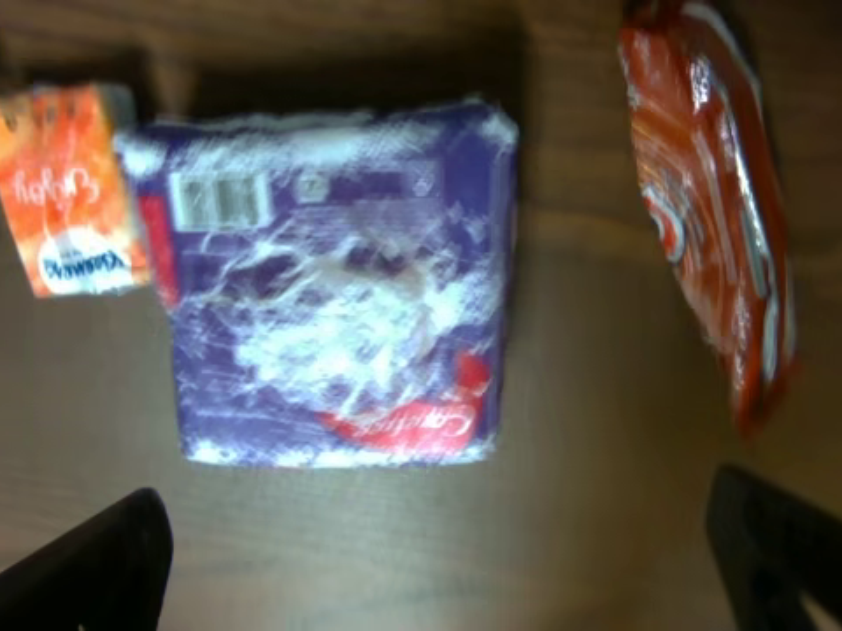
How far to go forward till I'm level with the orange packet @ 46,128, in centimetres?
Approx. 13 centimetres
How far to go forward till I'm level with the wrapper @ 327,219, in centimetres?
Approx. 10 centimetres
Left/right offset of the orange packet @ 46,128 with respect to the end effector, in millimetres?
130 millimetres left
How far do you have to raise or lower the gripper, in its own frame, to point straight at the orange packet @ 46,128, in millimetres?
48 millimetres up
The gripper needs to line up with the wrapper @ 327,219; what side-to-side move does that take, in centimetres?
3 centimetres left
